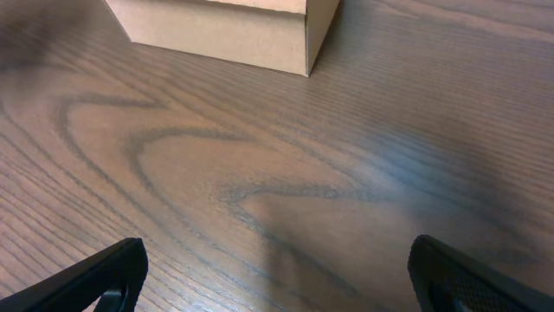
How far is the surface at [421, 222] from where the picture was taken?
17.5 cm.
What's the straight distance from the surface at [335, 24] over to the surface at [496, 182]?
18.7 cm.
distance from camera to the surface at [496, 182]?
18.1 cm.
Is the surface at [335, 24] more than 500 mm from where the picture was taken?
Nope.
